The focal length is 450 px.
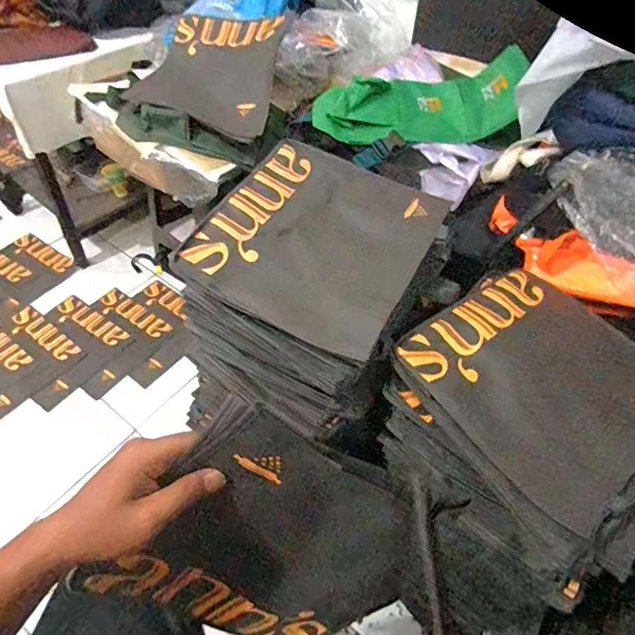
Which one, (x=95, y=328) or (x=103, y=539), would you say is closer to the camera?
(x=103, y=539)

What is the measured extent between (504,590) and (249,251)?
1.753ft

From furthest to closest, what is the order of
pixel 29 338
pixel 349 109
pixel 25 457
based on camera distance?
1. pixel 29 338
2. pixel 25 457
3. pixel 349 109

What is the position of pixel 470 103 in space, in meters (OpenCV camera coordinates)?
(0.305, -0.426, 0.895)

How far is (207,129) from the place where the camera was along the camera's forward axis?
0.916m

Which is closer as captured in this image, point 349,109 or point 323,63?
point 349,109

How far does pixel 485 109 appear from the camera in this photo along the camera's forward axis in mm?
882

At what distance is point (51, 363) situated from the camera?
131.8 centimetres

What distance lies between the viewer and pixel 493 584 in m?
0.580

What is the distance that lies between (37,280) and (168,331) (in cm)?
55.3

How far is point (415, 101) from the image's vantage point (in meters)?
0.913

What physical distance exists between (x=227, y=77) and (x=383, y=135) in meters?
0.357

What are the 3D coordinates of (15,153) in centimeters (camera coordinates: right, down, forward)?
(-143.2, -77.7, 210.2)

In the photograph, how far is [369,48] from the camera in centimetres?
99.9

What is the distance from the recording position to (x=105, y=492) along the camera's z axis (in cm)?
32.4

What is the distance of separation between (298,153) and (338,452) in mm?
450

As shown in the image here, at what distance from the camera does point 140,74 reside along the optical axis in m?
1.025

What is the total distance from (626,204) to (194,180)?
0.761m

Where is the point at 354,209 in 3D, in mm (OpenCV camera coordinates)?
(51, -150, 623)

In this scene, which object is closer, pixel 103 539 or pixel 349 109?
pixel 103 539

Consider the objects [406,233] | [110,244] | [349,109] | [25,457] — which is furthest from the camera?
[110,244]

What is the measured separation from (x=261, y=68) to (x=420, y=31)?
419mm

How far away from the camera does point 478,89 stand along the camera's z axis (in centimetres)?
90.7
